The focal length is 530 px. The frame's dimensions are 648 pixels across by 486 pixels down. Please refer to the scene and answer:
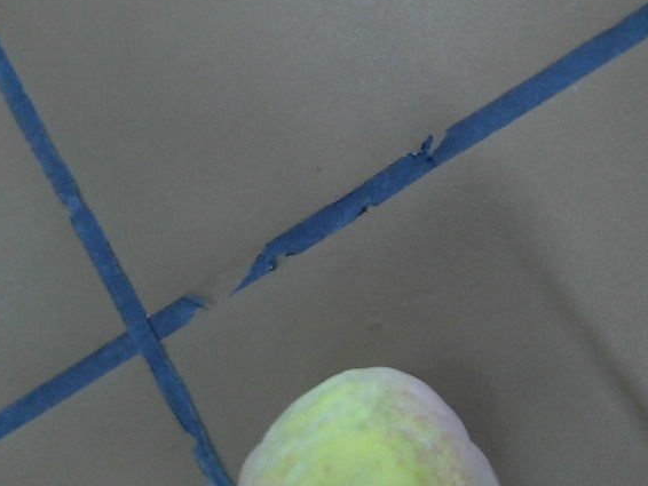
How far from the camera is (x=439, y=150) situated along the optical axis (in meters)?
0.19

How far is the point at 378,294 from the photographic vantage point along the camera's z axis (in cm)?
19.0

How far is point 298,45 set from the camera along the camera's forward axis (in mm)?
200

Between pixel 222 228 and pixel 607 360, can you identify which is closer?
pixel 607 360

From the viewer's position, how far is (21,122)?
0.729ft

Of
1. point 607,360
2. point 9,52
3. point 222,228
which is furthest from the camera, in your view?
point 9,52

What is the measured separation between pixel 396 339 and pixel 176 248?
90 mm

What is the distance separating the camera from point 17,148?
22.2 centimetres

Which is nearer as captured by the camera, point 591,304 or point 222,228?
point 591,304

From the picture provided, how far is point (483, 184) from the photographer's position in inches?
7.24

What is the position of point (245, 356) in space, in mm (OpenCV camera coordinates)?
(-29, 42, 199)

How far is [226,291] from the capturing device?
20.1 cm

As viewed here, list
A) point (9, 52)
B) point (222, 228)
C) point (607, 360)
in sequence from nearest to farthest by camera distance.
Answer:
point (607, 360) → point (222, 228) → point (9, 52)

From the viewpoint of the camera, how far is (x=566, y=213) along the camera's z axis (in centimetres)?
17.8

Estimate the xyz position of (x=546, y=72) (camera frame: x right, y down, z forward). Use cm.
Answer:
(7.7, -5.9, 18.1)

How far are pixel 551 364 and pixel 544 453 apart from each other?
0.03 m

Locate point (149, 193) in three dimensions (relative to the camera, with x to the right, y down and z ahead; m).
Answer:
(-0.068, -0.019, 0.209)

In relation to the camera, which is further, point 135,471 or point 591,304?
point 135,471

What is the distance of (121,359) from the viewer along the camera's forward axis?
20.9 centimetres

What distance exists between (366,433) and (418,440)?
0.01 m

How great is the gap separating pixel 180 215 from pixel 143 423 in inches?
3.20

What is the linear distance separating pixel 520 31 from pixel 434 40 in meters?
0.03

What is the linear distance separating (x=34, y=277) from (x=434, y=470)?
174mm
